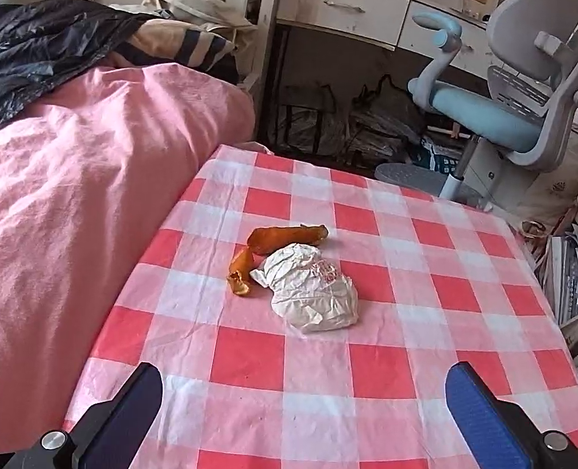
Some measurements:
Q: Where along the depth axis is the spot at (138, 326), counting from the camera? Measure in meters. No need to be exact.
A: 0.26 meters
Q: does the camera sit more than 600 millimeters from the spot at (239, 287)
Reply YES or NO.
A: NO
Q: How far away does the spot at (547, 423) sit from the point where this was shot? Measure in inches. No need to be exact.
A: 9 inches
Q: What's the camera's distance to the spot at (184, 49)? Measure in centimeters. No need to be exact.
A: 65 centimeters
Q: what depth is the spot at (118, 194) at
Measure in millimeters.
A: 342 millimeters
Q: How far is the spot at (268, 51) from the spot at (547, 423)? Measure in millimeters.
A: 1205 millimeters
